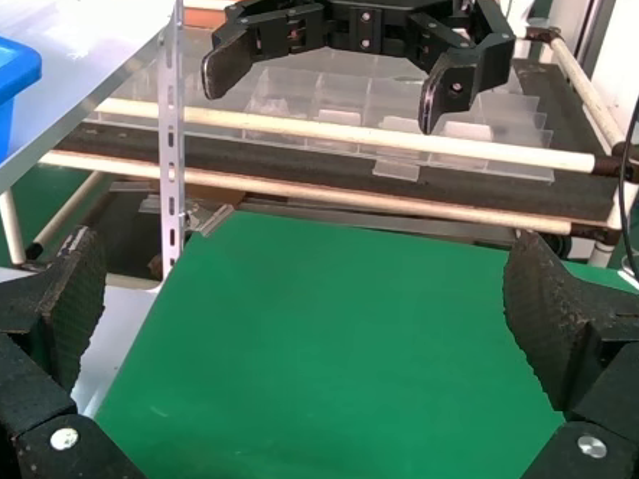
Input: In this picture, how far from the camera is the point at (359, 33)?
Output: The z-distance from the camera to the point at (359, 33) is 34.8 cm.
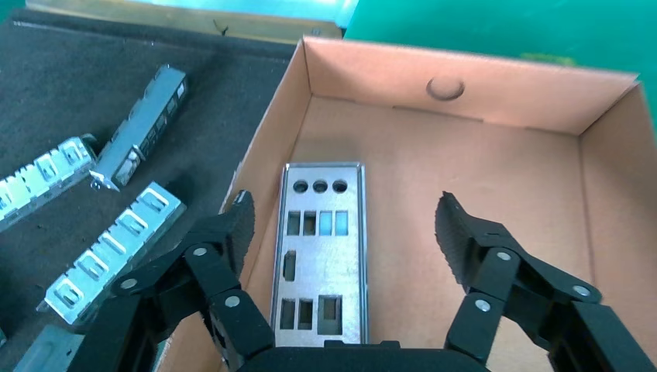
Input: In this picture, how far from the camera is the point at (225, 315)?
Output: The z-distance from the camera to the point at (225, 315) is 8.5 cm.
